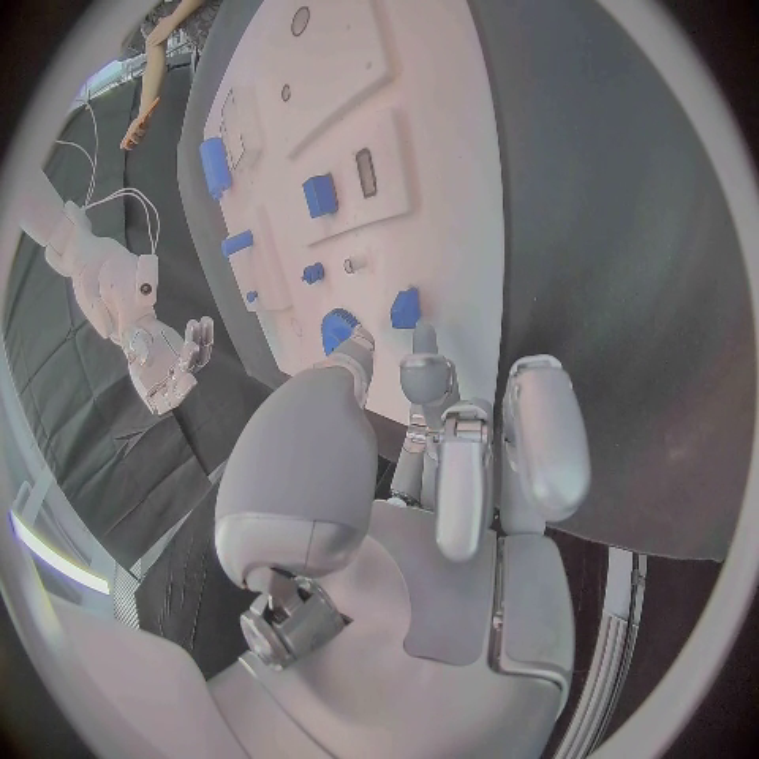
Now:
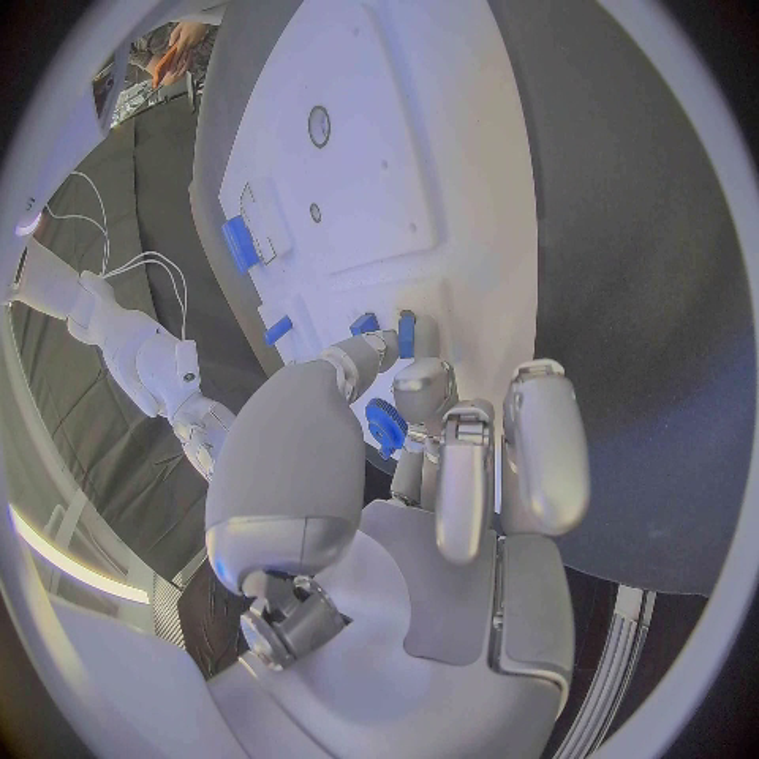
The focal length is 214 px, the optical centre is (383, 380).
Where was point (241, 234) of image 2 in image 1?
[216, 154]
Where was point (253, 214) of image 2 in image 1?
[231, 119]
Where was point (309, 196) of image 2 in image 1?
[283, 83]
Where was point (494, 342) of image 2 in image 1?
[455, 166]
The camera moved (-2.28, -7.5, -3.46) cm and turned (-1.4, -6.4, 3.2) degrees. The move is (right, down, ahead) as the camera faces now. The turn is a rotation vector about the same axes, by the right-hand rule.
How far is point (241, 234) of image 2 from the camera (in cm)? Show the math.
Same point in image 1: (216, 154)
Lens distortion: too large to triangulate
Estimated depth ≈ 21.8 cm
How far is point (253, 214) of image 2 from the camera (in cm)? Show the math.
Same point in image 1: (231, 119)
Lens distortion: too large to triangulate
Estimated depth ≈ 17.1 cm
